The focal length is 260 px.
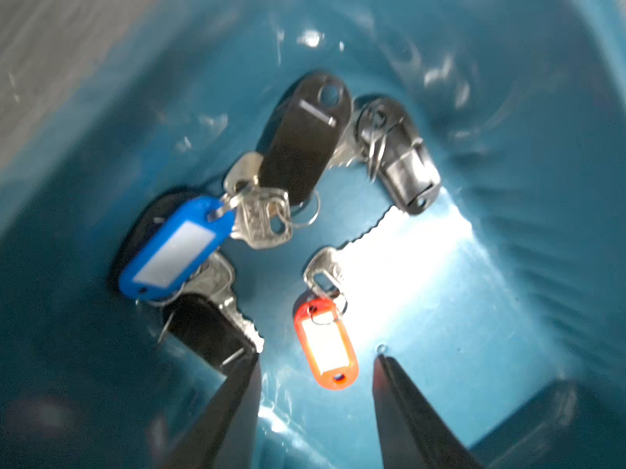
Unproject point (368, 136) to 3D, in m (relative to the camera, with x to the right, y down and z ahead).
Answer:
(0.022, -0.035, 0.101)

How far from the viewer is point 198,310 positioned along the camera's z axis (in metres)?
0.11

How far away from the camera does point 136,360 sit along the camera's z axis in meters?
0.10

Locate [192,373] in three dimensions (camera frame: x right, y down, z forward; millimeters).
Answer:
(-52, 57, 115)

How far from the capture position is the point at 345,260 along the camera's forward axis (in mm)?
115

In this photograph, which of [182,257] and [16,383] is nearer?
[16,383]

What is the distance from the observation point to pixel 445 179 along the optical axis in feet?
0.36

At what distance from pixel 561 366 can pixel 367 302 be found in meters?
0.12

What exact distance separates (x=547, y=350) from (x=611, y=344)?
1.28 inches

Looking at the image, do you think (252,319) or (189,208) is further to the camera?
(252,319)

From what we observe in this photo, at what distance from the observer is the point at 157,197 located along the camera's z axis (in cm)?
9.2

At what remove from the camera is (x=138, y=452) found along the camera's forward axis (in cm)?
8.8

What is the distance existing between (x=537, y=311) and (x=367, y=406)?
3.78 inches

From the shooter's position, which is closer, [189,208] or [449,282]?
[189,208]

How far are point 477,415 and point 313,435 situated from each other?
91 millimetres

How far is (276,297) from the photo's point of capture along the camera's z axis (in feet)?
0.38

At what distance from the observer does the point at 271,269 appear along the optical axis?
0.370ft
